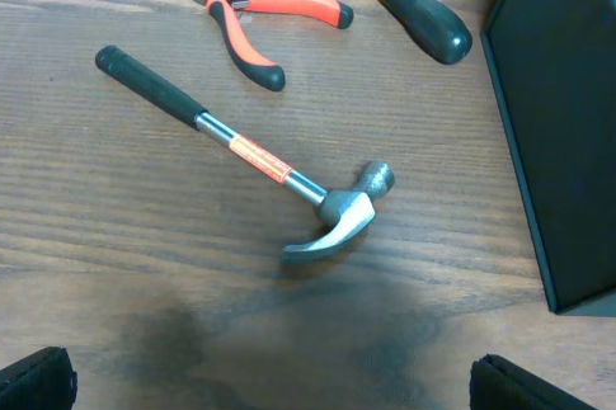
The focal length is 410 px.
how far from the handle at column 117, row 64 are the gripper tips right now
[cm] 20.9
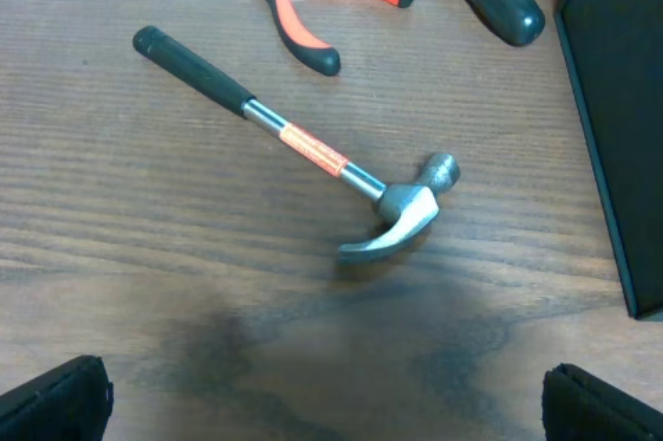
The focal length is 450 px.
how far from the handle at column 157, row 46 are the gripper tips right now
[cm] 20.8
